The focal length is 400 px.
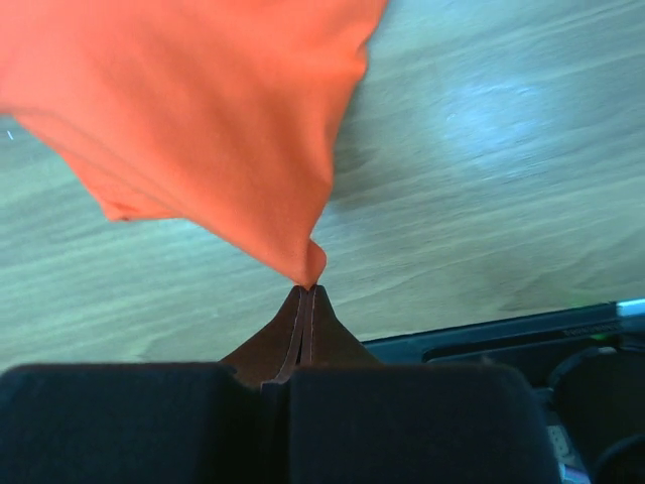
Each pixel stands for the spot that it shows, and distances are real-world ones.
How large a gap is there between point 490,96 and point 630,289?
0.13 meters

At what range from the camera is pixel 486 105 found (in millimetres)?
178

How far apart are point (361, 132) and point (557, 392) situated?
179mm

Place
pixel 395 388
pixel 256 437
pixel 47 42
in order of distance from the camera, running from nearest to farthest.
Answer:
pixel 395 388 < pixel 256 437 < pixel 47 42

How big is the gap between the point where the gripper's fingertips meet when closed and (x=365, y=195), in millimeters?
75

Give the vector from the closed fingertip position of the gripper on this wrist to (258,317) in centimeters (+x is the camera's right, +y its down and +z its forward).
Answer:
(-3.6, 2.6, 9.9)

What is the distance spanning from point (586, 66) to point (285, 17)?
129 mm

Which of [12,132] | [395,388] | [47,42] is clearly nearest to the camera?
[395,388]

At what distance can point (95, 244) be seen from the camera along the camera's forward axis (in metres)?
0.24

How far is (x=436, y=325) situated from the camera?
236mm

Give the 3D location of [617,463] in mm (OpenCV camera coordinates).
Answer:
(131, 98, 176)

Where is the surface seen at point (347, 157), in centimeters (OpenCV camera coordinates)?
(1.1, -4.3, 19.6)

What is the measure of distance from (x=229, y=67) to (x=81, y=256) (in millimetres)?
158

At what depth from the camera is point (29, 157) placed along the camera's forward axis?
0.707 feet

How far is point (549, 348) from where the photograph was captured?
224mm

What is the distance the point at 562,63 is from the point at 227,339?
236 millimetres

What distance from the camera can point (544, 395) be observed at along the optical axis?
231 millimetres

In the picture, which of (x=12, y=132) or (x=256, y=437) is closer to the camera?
(x=256, y=437)

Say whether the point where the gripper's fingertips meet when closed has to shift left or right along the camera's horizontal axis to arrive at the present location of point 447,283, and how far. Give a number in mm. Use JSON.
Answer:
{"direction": "right", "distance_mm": 75}

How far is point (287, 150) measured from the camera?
169 mm

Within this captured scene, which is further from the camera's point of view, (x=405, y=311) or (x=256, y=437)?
(x=405, y=311)

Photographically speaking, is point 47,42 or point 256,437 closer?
point 256,437

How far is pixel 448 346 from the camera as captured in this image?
9.46 inches

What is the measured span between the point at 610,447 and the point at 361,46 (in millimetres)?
210

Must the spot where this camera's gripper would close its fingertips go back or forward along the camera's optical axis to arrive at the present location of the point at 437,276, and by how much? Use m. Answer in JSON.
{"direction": "forward", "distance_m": 0.071}

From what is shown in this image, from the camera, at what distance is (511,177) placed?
191 mm

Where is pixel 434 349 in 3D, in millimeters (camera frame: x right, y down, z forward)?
(67, 65, 243)
